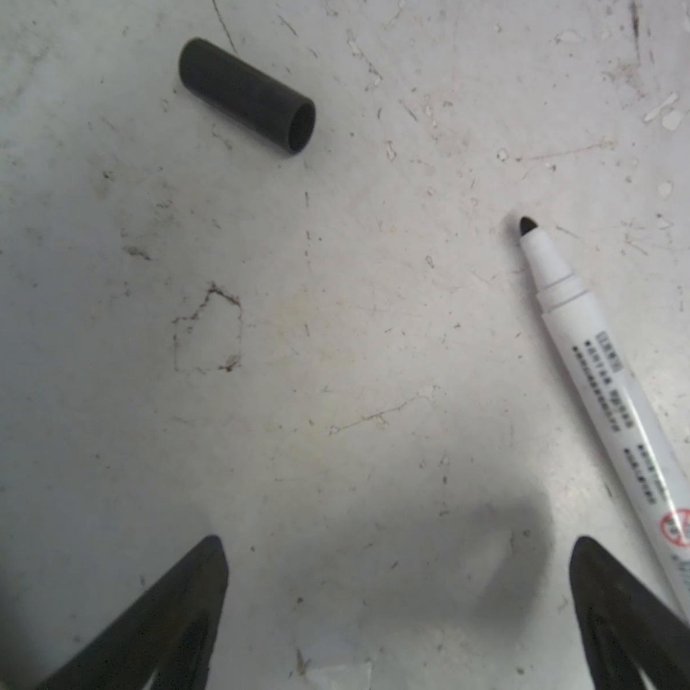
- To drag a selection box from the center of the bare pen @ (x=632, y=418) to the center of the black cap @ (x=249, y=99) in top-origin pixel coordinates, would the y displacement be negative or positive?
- negative
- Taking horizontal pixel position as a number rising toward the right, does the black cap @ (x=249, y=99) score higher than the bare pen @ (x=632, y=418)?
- no
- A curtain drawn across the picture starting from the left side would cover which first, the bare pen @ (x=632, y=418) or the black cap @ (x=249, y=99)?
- the black cap
